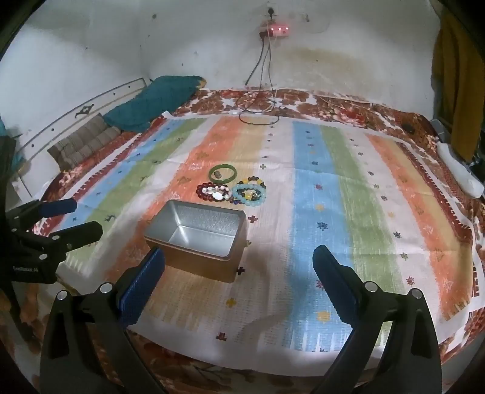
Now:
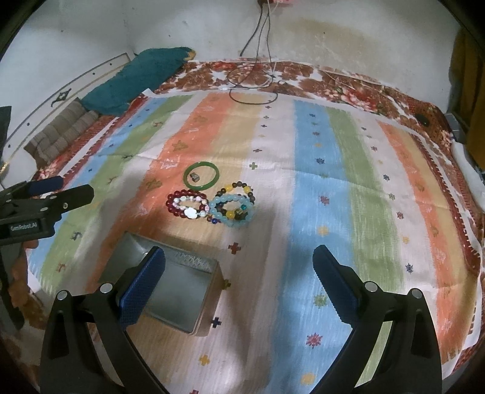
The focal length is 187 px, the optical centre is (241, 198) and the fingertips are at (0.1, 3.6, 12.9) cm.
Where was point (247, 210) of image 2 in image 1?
[260, 194]
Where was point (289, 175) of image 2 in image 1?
[290, 171]
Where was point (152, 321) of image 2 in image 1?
[184, 274]
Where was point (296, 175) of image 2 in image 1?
[295, 171]
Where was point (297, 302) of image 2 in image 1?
[304, 255]
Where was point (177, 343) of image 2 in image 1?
[206, 290]
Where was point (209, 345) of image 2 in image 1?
[235, 289]
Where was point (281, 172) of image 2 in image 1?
[284, 170]
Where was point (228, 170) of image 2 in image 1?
[243, 170]
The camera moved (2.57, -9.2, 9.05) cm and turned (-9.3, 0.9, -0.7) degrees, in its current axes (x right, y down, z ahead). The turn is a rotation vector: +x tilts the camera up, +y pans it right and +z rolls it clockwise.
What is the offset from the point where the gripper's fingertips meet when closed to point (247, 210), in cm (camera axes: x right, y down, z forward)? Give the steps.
Same point in image 1: (260, 194)
Lens distortion: small
Without the rotation = (260, 194) rotated by (9.3, -0.9, 0.7) degrees = (258, 164)
Parallax in y = 164 − 210 = -46 px
Pixels from centre = 164 − 198 = -34 px
Depth = (focal length × move down − pixels from centre × move ahead) / parallax = (187 × (-9.2) − (-34) × 9.05) / (-46) = (-1720.4 − (-307.7)) / (-46) = -1412.7 / (-46) = 30.7 cm
Right of the camera = (x − centre x) × depth / focal length = (247 − 241) × 30.7 / 187 = 1.0 cm
Down from the camera = (y − centre y) × depth / focal length = (210 − 198) × 30.7 / 187 = 2.0 cm
Offset = (right, down, depth) − fingertips = (1.0, 2.0, 30.7) − (0.1, 3.6, 12.9) = (0.9, -1.6, 17.8) cm
Between the fingers? no
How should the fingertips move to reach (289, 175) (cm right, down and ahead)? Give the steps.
Same point in image 1: (290, 171)
Lens distortion: small
Without the rotation = (290, 171) rotated by (9.3, -0.9, 0.7) degrees = (289, 140)
Parallax in y = 140 − 175 = -35 px
Pixels from centre = 140 − 198 = -58 px
Depth = (focal length × move down − pixels from centre × move ahead) / parallax = (187 × (-9.2) − (-58) × 9.05) / (-35) = (-1720.4 − (-524.9)) / (-35) = -1195.5 / (-35) = 34.2 cm
Right of the camera = (x − centre x) × depth / focal length = (289 − 241) × 34.2 / 187 = 8.8 cm
Down from the camera = (y − centre y) × depth / focal length = (175 − 198) × 34.2 / 187 = -4.2 cm
Offset = (right, down, depth) − fingertips = (8.8, -4.2, 34.2) − (0.1, 3.6, 12.9) = (8.7, -7.8, 21.3) cm
Between the fingers? no
